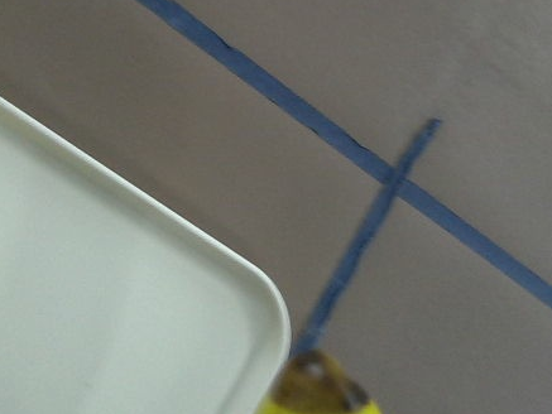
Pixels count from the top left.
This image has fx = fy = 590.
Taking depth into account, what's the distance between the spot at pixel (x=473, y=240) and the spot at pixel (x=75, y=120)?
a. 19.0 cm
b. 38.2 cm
a. 19.0 cm

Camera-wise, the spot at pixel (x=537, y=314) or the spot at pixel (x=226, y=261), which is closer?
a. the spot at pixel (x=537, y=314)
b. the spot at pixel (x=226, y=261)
b. the spot at pixel (x=226, y=261)

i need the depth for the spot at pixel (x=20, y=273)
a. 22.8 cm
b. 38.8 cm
a. 22.8 cm

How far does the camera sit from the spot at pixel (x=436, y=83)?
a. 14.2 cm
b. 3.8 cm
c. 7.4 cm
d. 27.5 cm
d. 27.5 cm

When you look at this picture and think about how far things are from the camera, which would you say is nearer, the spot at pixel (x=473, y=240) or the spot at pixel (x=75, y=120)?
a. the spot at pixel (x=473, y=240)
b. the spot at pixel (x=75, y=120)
b. the spot at pixel (x=75, y=120)

